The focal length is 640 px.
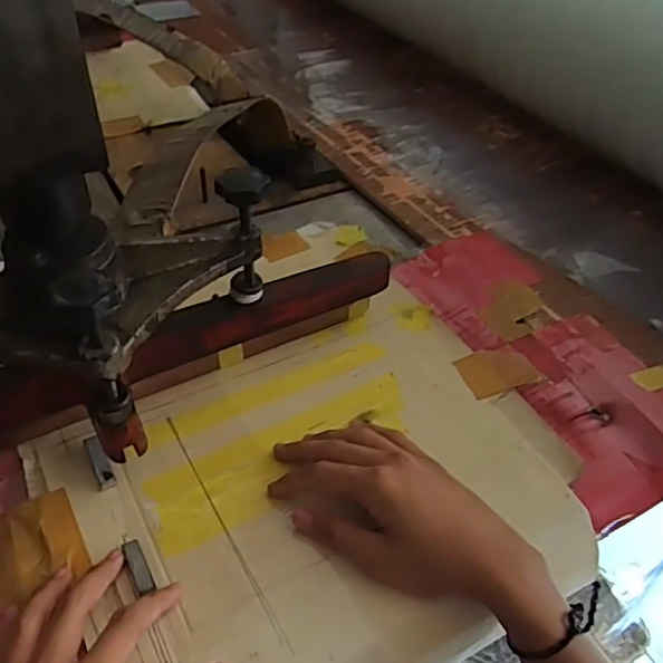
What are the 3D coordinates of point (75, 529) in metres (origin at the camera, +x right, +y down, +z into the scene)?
(-0.162, 0.126, 0.405)

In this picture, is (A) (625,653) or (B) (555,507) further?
(A) (625,653)

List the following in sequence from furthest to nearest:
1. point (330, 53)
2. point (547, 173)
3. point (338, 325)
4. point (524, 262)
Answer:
point (330, 53) > point (547, 173) > point (524, 262) > point (338, 325)

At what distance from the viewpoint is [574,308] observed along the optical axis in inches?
22.09

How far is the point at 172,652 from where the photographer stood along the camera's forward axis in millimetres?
354

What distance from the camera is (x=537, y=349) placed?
52.6 centimetres

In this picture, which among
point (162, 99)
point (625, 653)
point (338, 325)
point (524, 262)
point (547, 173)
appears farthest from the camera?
point (625, 653)

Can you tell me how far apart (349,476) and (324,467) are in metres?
0.020

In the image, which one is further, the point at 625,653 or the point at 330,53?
the point at 625,653

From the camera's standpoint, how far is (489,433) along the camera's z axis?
0.474m

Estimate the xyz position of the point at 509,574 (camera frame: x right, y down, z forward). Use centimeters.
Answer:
(10.0, 13.6, 35.7)

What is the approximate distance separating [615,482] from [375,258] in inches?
9.89

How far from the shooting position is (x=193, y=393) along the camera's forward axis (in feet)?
1.612

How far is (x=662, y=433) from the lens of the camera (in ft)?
1.513

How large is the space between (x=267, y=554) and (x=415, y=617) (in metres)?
0.097

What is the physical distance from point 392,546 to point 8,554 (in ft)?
0.773

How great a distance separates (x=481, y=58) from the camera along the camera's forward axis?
2.906ft

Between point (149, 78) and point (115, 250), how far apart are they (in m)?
0.640

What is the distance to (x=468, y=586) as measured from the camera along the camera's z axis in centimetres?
36.3

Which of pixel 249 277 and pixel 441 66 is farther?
pixel 441 66

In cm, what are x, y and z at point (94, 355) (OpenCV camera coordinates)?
(-13.1, 1.3, 35.2)

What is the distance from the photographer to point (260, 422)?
47.8 centimetres
